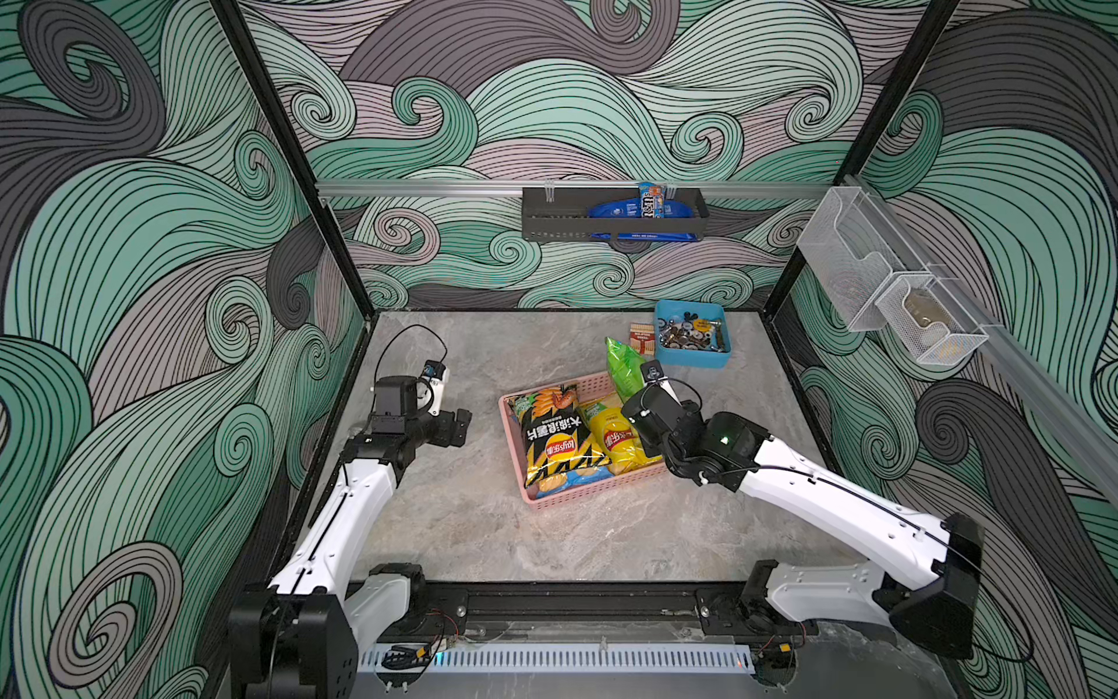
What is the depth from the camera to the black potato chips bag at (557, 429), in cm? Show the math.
Real size ≈ 18.2 cm
Opposite edges: (547, 387), (567, 471)
Size in the image = sqrt((567 - 547)^2 + (471 - 387)^2) = 86 px
Focal length ≈ 420 px
Distance = focal length * real size / size in the image = 420 * 18.2 / 86 = 88.9 cm
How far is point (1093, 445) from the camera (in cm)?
50.8
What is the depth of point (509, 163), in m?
0.957
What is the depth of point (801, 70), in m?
0.798
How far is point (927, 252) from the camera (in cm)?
74.8
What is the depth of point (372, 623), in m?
0.535
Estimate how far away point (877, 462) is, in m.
0.875
